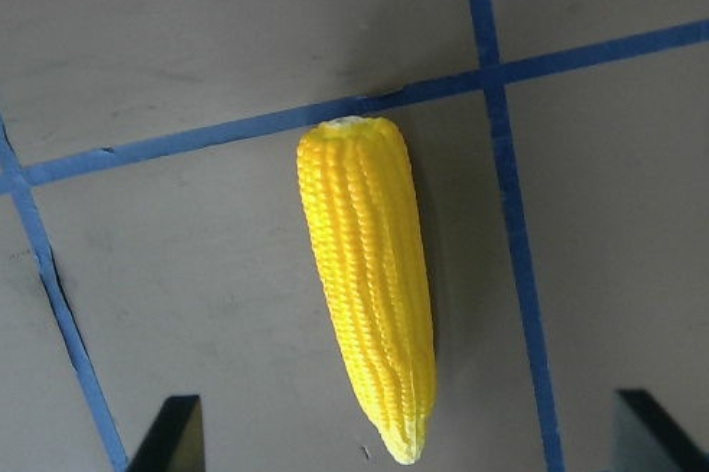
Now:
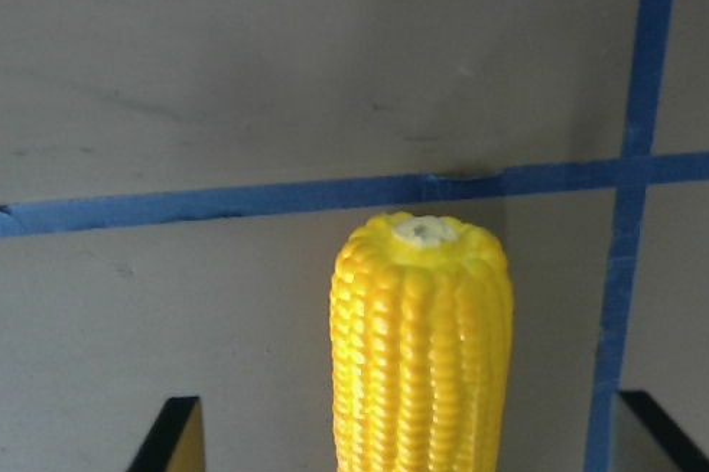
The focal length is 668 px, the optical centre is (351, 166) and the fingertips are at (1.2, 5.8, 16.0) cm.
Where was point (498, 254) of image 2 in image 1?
[393, 130]
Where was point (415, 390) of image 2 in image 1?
[345, 211]
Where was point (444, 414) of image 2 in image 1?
[365, 227]
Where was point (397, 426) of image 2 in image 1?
[341, 238]
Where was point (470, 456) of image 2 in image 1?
[391, 257]
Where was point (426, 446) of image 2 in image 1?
[361, 250]
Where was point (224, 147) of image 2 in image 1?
[229, 95]
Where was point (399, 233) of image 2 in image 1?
[328, 124]
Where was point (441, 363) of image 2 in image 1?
[355, 191]
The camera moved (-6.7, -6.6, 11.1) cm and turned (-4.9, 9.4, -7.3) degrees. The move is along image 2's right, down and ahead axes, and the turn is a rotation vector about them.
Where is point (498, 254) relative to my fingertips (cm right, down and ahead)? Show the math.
In image 1: (393, 130)
Lens distortion: small
With the camera's turn undone = (393, 130) rotated by (4.9, -9.4, 7.3) degrees = (291, 71)
Shift in x = 291 − 498 = -207 px
Pixels from centre = 291 − 351 = -60 px
Depth = (focal length × move right − pixels from centre × move ahead) ÷ shift = (668 × (-6.7) − (-60) × 11.1) ÷ (-207) = (-4475.6 − (-666)) ÷ (-207) = -3809.6 ÷ (-207) = 18.4 cm
Right of the camera = (x − centre x) × depth ÷ focal length = (498 − 351) × 18.4 ÷ 668 = 4.0 cm
Down from the camera = (y − centre y) × depth ÷ focal length = (254 − 166) × 18.4 ÷ 668 = 2.4 cm
From the fingertips = (right, down, depth) − fingertips = (4.0, 2.4, 18.4) − (1.2, 5.8, 16.0) = (2.8, -3.4, 2.4) cm
Would closing now pinch that exact spot? no
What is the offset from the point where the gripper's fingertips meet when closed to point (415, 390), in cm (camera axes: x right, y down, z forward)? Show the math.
In image 1: (345, 211)
Lens distortion: small
With the camera's turn undone = (345, 211) rotated by (4.9, -9.4, 7.3) degrees = (232, 146)
Shift in y = 146 − 390 = -244 px
Pixels from centre = 146 − 166 = -20 px
Depth = (focal length × move down − pixels from centre × move ahead) ÷ shift = (668 × (-6.6) − (-20) × 11.1) ÷ (-244) = (-4408.8 − (-222)) ÷ (-244) = -4186.8 ÷ (-244) = 17.2 cm
Right of the camera = (x − centre x) × depth ÷ focal length = (415 − 351) × 17.2 ÷ 668 = 1.6 cm
Down from the camera = (y − centre y) × depth ÷ focal length = (390 − 166) × 17.2 ÷ 668 = 5.8 cm
From the fingertips = (right, down, depth) − fingertips = (1.6, 5.8, 17.2) − (1.2, 5.8, 16.0) = (0.4, 0.0, 1.2) cm
Would closing now pinch that exact spot? maybe
